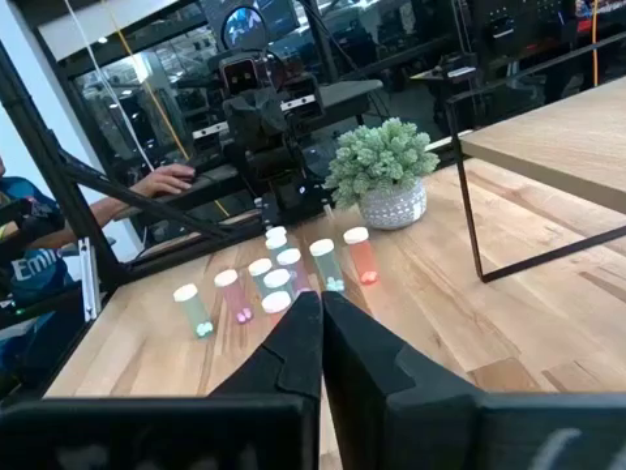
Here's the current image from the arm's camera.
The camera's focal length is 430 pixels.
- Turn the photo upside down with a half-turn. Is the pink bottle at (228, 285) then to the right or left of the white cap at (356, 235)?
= right
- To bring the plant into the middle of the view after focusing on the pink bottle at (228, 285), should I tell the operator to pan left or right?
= right
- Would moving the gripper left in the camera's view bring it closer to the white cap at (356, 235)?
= no
